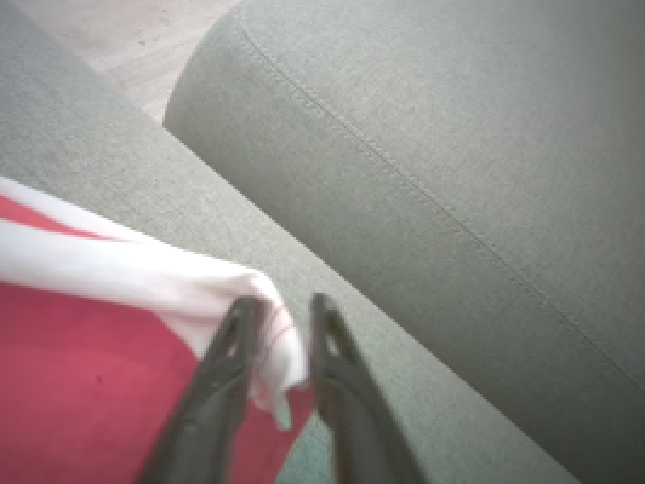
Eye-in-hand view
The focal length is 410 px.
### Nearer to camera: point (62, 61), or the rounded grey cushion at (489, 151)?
point (62, 61)

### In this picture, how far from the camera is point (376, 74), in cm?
about 34.7 centimetres

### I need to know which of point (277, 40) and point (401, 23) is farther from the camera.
point (401, 23)

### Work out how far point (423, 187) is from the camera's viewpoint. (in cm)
about 32.2 centimetres

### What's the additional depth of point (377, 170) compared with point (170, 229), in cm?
about 14.3 centimetres

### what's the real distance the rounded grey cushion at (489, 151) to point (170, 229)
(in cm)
about 26.4 centimetres

